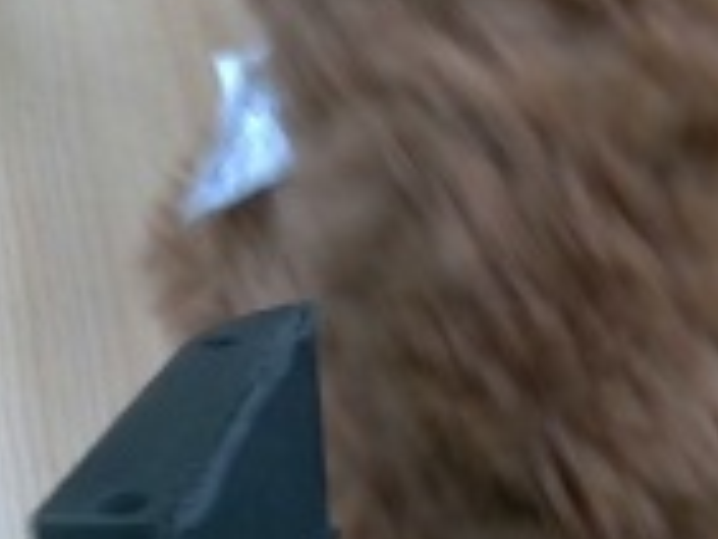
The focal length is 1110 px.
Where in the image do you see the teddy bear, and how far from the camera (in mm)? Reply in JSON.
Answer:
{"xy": [608, 144], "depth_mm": 132}

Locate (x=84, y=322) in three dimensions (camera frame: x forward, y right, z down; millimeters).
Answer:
(241, -55, 11)

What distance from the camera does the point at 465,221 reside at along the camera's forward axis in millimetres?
136

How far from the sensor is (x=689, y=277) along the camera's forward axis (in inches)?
5.16

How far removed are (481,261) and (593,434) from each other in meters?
0.03

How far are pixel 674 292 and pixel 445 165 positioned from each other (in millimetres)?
32

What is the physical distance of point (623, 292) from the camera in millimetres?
131

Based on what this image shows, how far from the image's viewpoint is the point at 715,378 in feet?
0.42

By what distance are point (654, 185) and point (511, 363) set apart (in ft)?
0.09

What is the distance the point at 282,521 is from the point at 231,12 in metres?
0.25

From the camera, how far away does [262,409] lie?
85mm

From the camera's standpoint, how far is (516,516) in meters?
0.13

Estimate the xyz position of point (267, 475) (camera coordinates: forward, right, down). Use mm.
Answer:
(85, -6, 15)

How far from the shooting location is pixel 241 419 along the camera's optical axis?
0.08 m

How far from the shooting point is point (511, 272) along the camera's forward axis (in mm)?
133
